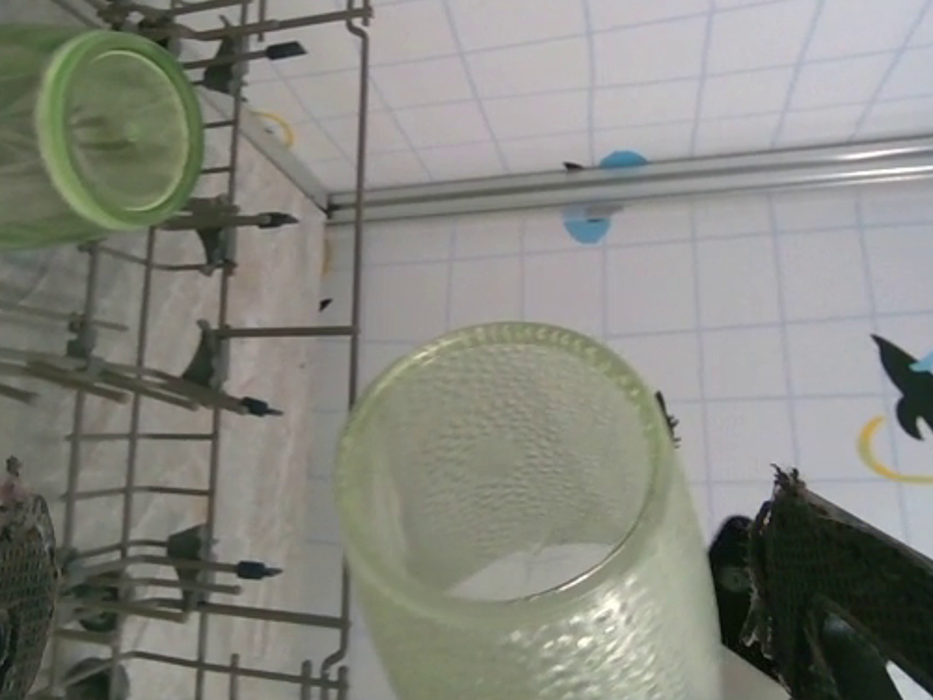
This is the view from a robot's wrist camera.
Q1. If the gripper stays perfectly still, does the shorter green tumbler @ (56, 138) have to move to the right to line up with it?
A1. yes

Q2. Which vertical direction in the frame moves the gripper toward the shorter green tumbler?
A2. up

